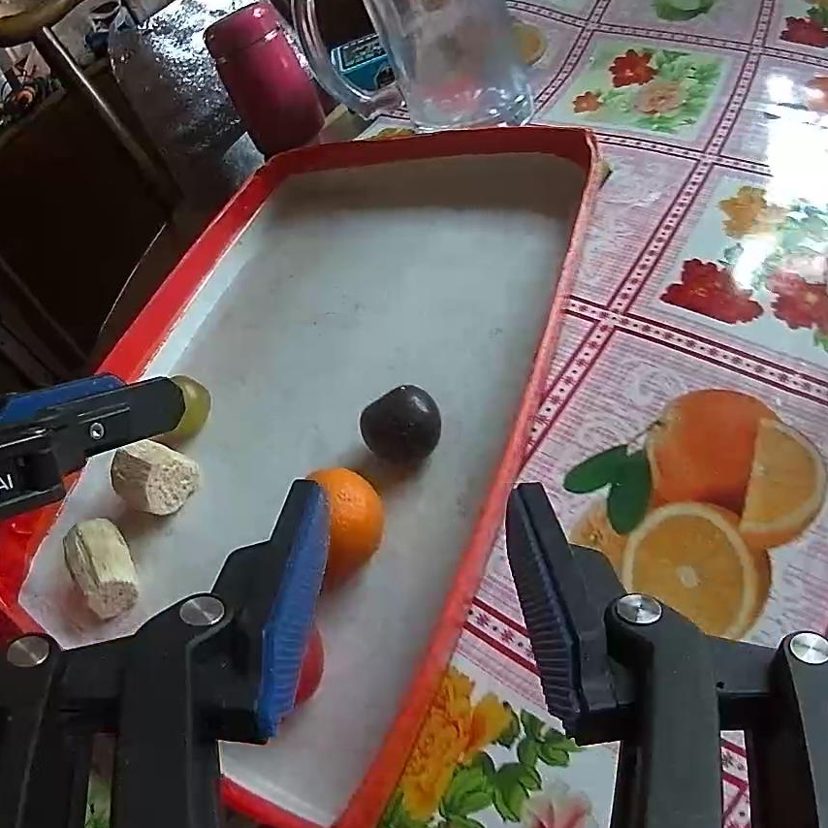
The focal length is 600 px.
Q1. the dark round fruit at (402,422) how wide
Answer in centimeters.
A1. 2.8 centimeters

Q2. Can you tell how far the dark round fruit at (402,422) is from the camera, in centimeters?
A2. Around 20.0 centimeters.

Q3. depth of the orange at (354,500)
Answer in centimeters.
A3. Around 17.6 centimeters.

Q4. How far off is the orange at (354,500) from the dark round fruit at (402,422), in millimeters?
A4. I'd say 35 millimeters.

